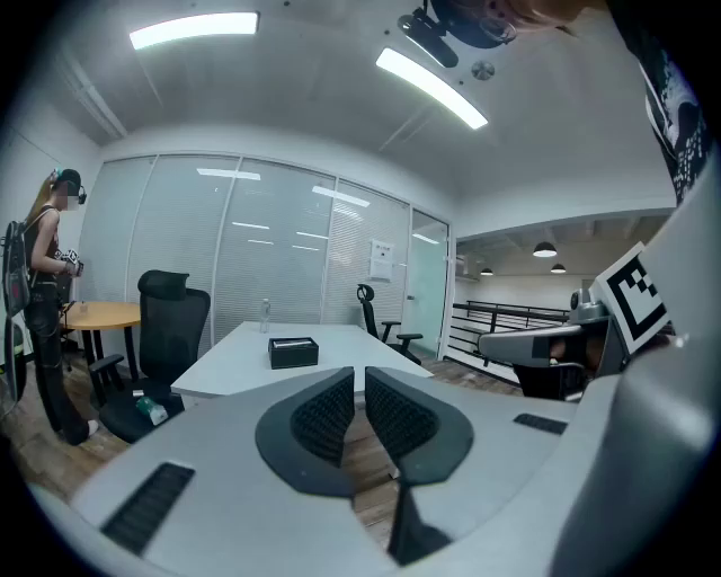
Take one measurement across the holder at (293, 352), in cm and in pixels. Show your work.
Real size ≈ 20.3 cm
Edge pixels: (269, 354), (318, 352)
Size in the image = sqrt((318 - 269)^2 + (354 - 352)^2) = 49 px
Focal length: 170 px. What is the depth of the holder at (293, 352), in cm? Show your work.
Depth = focal length * real size / size in the image = 170 * 20.3 / 49 = 70.4 cm
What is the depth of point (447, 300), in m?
2.59
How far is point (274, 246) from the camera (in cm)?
156.3
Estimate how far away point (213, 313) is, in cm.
133.6
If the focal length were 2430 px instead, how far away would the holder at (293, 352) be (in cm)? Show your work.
Depth = focal length * real size / size in the image = 2430 * 20.3 / 49 = 1006.7 cm
